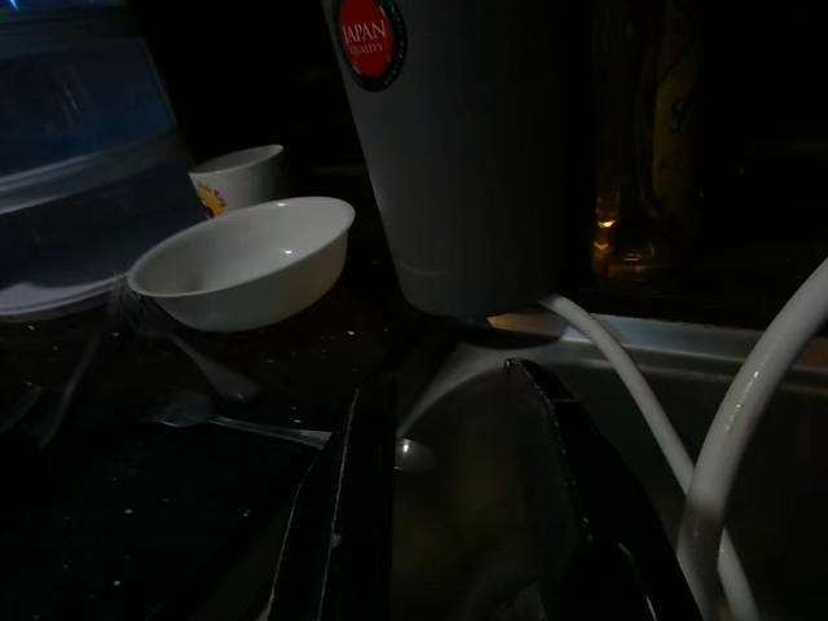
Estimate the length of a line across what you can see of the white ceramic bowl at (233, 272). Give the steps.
Real size: about 12.9 cm
Edges: (145, 297), (347, 241)
Size in the image = sqrt((347 - 145)^2 + (297 - 241)^2) = 210 px
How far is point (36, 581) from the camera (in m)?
0.20
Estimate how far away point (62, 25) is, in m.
0.39
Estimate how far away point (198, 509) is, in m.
0.21
